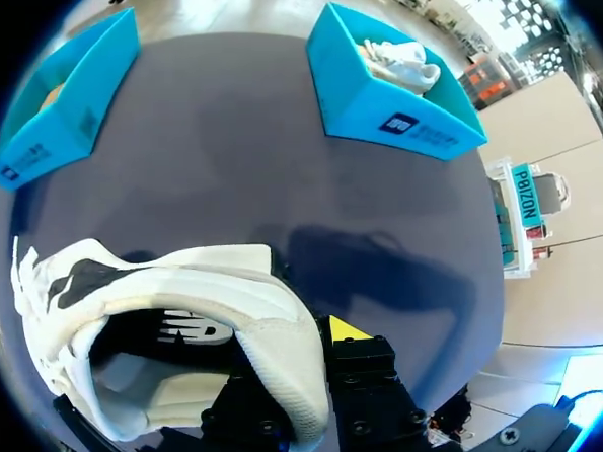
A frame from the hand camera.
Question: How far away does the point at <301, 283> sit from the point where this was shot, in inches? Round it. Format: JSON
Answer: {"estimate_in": 11}

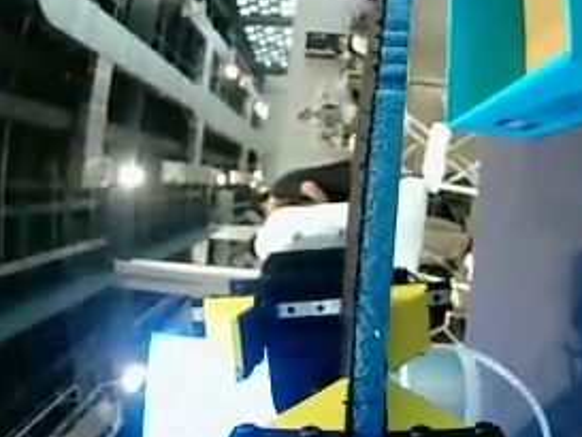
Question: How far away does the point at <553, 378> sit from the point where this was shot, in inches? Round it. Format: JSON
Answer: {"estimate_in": 20}

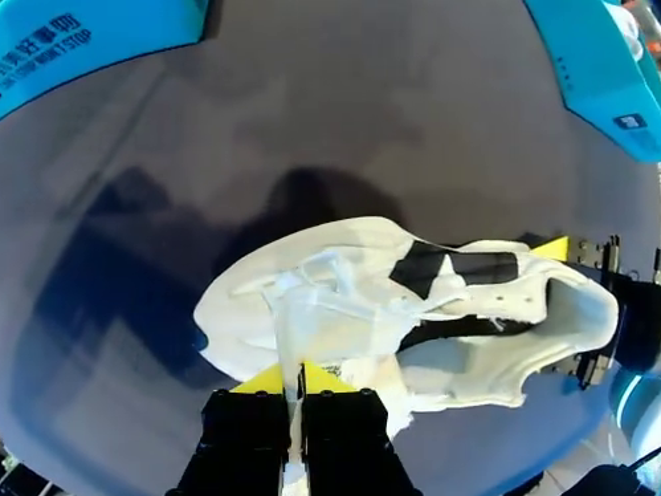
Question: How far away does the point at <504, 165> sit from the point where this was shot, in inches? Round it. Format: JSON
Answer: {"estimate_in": 8}

